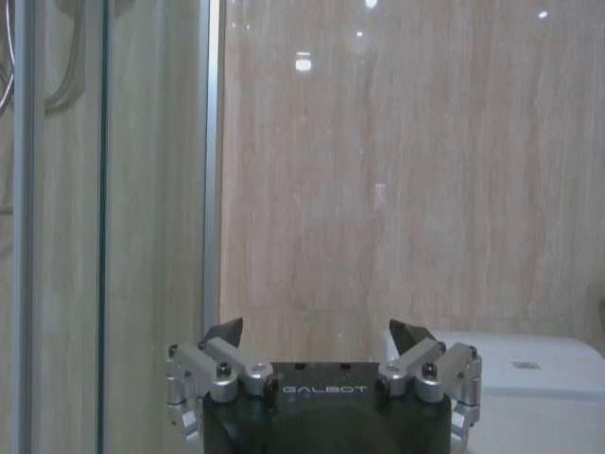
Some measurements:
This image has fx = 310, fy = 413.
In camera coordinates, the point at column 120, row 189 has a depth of 38.0 cm.
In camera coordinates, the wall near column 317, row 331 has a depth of 75.1 cm.
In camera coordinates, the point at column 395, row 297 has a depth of 74.8 cm.
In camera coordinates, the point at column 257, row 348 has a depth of 75.5 cm.
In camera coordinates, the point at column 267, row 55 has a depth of 76.1 cm.
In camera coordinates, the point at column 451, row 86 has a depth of 73.1 cm.
